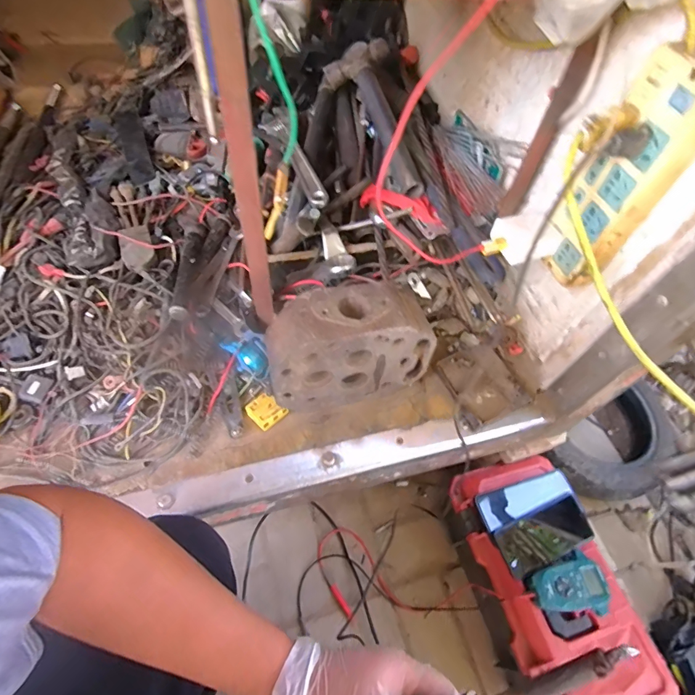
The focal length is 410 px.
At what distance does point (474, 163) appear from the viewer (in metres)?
0.601

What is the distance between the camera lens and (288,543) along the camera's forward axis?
757 millimetres

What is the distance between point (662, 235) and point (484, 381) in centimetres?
28.0

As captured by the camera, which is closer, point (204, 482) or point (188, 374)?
point (204, 482)

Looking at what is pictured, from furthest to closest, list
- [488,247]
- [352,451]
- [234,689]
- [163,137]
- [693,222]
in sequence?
[163,137] > [352,451] > [488,247] > [693,222] > [234,689]

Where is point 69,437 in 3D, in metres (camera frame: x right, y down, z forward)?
(-0.350, 0.113, 0.514)

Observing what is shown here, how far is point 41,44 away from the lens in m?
1.035

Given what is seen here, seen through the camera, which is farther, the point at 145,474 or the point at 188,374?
the point at 188,374

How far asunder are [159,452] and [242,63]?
43.7 centimetres

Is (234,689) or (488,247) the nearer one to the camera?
(234,689)

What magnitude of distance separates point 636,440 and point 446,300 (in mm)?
641

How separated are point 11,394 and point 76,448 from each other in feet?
0.390

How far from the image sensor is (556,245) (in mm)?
482

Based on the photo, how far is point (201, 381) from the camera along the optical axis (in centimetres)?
56.3

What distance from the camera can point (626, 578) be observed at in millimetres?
774

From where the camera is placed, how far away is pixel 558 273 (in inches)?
19.25

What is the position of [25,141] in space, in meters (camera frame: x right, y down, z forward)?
(-0.622, -0.398, 0.788)

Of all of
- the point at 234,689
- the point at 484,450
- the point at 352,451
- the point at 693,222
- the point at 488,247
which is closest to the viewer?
the point at 234,689

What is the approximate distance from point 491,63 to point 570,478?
28.90 inches

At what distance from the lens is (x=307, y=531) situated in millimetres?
772

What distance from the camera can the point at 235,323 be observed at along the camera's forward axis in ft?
1.953

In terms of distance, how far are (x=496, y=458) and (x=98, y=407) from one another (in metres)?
0.634

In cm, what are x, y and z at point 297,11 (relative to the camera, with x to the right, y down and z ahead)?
(-9.7, -64.8, 78.7)
